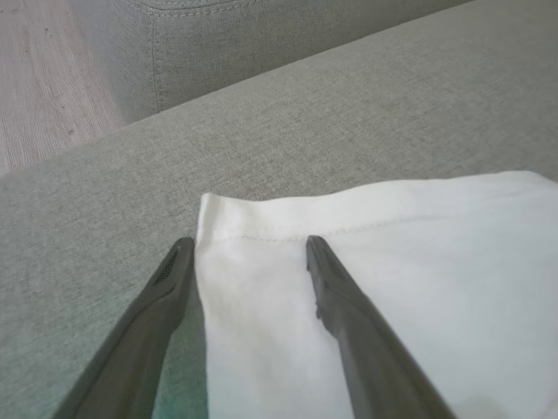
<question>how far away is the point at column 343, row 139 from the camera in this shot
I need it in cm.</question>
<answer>approx. 13.0 cm</answer>
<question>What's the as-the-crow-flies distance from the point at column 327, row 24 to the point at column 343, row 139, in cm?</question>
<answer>approx. 21.0 cm</answer>
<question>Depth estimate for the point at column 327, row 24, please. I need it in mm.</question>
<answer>approx. 281 mm</answer>
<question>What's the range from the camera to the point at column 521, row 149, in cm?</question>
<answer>approx. 13.1 cm</answer>
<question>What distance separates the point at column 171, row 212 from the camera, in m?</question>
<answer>approx. 0.107 m</answer>
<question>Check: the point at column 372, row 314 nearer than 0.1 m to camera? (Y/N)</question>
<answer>Y</answer>
